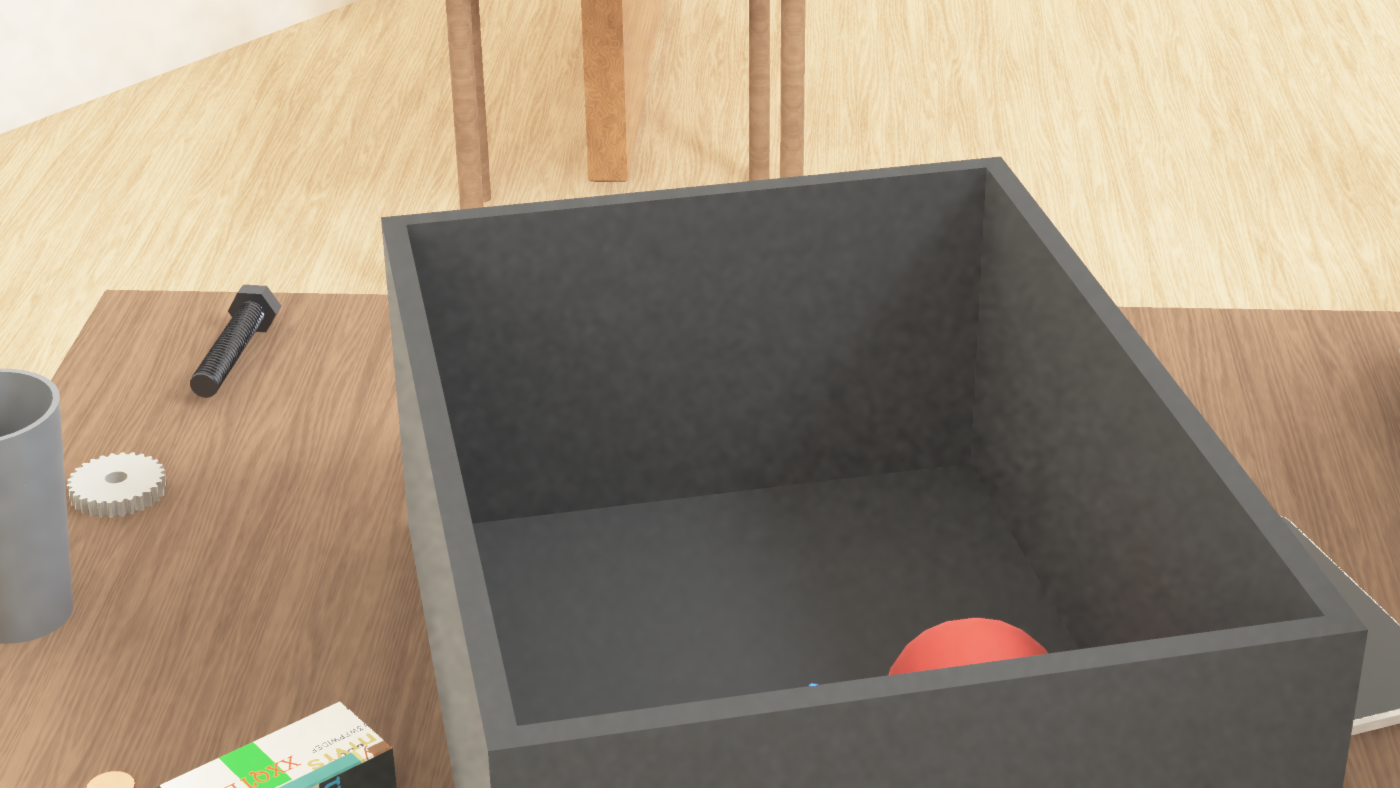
How much farther pixel (582, 105) is than the gear at pixel (117, 485) from the camera: 225 centimetres.
From the camera's viewpoint, the closer of the bolt at pixel (235, 337) and pixel (582, 302) is pixel (582, 302).
In this image, the depth of pixel (272, 514) is roughly 117 centimetres.
From the gear at pixel (117, 485) to the bolt at pixel (235, 337) it is 14 centimetres.
